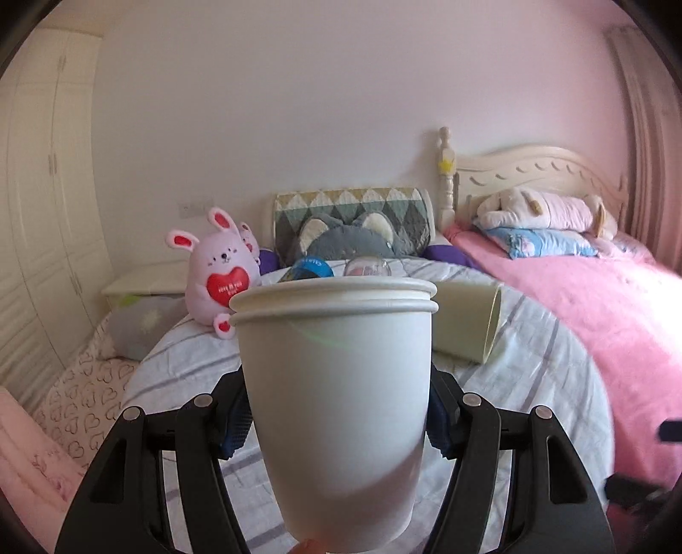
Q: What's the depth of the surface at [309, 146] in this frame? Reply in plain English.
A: The surface at [309, 146] sits about 45.1 inches away.
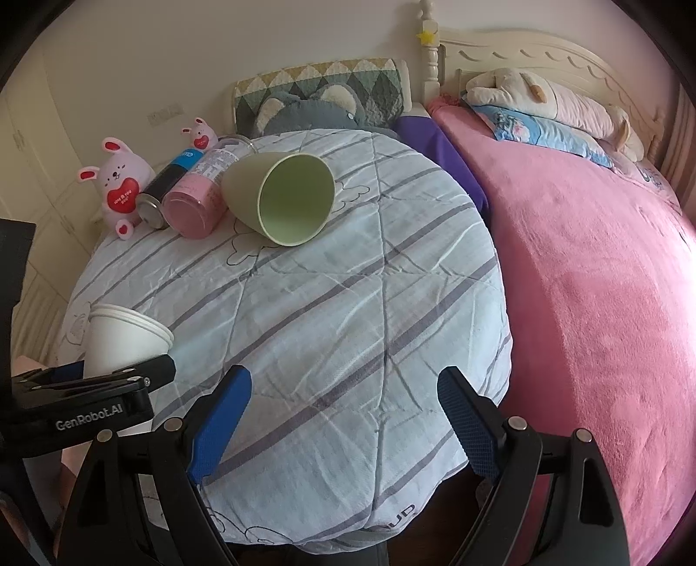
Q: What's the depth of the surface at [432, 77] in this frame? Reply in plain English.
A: The surface at [432, 77] sits about 31.2 inches away.
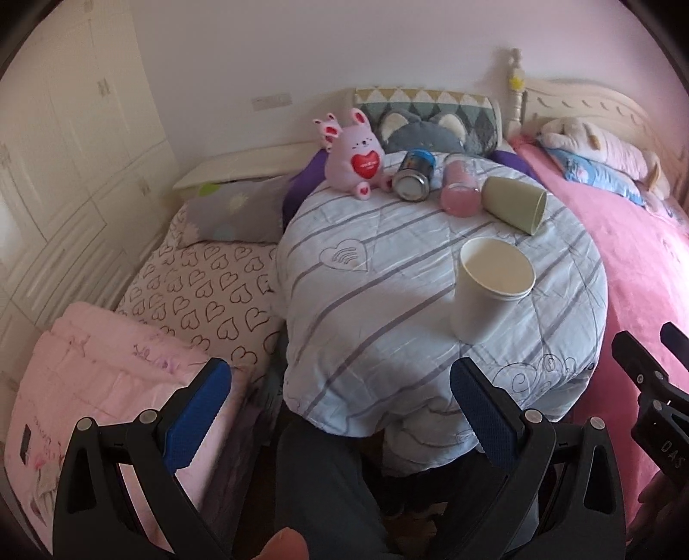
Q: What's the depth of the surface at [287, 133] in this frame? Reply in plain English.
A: The surface at [287, 133] sits about 54.6 inches away.
